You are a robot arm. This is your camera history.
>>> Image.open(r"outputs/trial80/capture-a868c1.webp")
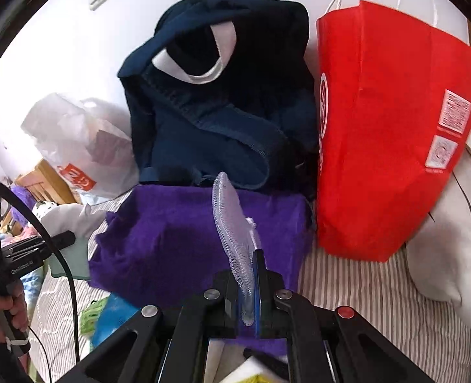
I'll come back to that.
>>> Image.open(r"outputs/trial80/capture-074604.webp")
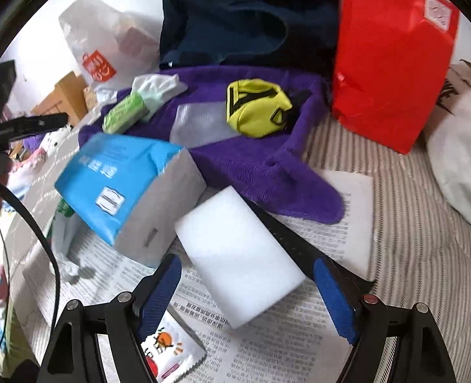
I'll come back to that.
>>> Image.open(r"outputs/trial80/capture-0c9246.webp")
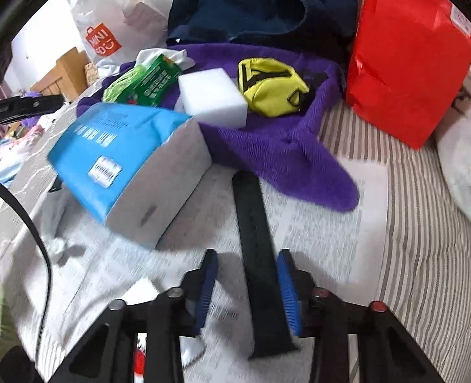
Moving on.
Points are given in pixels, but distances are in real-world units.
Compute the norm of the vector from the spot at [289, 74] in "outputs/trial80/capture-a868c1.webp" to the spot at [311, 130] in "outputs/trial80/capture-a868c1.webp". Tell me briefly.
About 9.4 centimeters, straight-line.

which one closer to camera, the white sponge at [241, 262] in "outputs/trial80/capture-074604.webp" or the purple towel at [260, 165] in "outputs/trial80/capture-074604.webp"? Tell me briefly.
The white sponge is in front.

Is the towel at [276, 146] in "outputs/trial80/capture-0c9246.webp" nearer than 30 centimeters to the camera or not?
yes

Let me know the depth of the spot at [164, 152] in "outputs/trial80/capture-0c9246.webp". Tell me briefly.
Approximately 11.1 centimeters.

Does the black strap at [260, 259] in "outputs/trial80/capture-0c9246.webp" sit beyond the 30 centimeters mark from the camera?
no

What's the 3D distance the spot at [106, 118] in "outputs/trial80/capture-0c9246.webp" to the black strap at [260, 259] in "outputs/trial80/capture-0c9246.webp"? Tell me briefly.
Straight line: 16.3 centimeters.

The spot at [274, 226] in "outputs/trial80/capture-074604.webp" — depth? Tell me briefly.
14.9 centimeters from the camera.

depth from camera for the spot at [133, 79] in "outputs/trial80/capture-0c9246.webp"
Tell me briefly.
22.0 centimeters.

